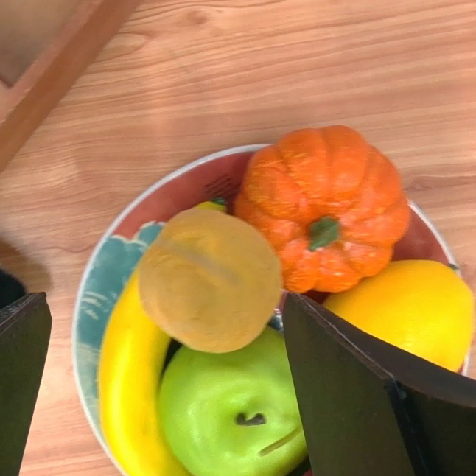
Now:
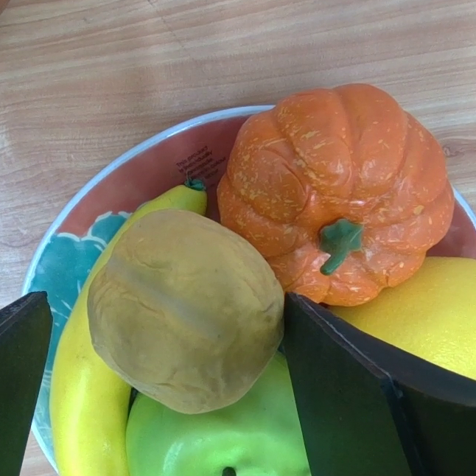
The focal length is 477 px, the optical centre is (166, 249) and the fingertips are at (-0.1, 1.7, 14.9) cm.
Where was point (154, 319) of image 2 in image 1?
[189, 272]
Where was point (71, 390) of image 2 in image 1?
[118, 355]
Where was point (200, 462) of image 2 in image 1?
[218, 403]
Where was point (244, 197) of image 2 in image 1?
[253, 202]
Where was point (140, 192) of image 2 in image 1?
[176, 207]
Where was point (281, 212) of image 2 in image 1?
[280, 211]
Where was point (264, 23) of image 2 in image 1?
[272, 88]
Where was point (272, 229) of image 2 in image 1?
[274, 224]
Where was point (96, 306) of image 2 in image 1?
[147, 267]
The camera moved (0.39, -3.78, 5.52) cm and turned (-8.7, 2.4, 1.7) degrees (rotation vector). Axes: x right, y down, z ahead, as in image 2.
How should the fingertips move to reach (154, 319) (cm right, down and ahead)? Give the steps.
Match in image 1: (189, 272)
Lens distortion: small
With the camera's turn undone = (189, 272) rotated by (8.7, -2.4, -1.7) degrees = (169, 199)
Disparity in y = 199 - 319 = -120 px
Pixels from centre = 199 - 249 = -50 px
Depth = (focal length · move down - pixels from centre · move ahead) / disparity = (477 · (-3.78) - (-50) · 5.52) / (-120) = (-1803.06 - (-276)) / (-120) = -1527.06 / (-120) = 12.7 cm
Right of the camera = (x - centre x) · depth / focal length = (154 - 166) · 12.7 / 477 = -0.3 cm
Down from the camera = (y - centre y) · depth / focal length = (319 - 249) · 12.7 / 477 = 1.9 cm
From the fingertips = (right, down, depth) - fingertips = (-0.3, 1.9, 12.7) - (-0.1, 1.7, 14.9) = (-0.2, 0.2, -2.2) cm
Would the fingertips close on that exact spot? maybe
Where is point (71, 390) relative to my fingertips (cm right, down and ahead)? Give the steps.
Match in image 1: (118, 355)
Lens distortion: small
With the camera's turn undone = (118, 355) rotated by (8.7, -2.4, -1.7) degrees = (101, 283)
Disparity in y = 283 - 390 = -107 px
Pixels from centre = 283 - 249 = 34 px
Depth = (focal length · move down - pixels from centre · move ahead) / disparity = (477 · (-3.78) - 34 · 5.52) / (-107) = (-1803.06 - 187.68) / (-107) = -1990.74 / (-107) = 18.6 cm
Right of the camera = (x - centre x) · depth / focal length = (71 - 166) · 18.6 / 477 = -3.7 cm
Down from the camera = (y - centre y) · depth / focal length = (390 - 249) · 18.6 / 477 = 5.5 cm
From the fingertips = (right, down, depth) - fingertips = (-3.7, 5.5, 18.6) - (-0.1, 1.7, 14.9) = (-3.6, 3.8, 3.7) cm
Would the fingertips close on that exact spot? no
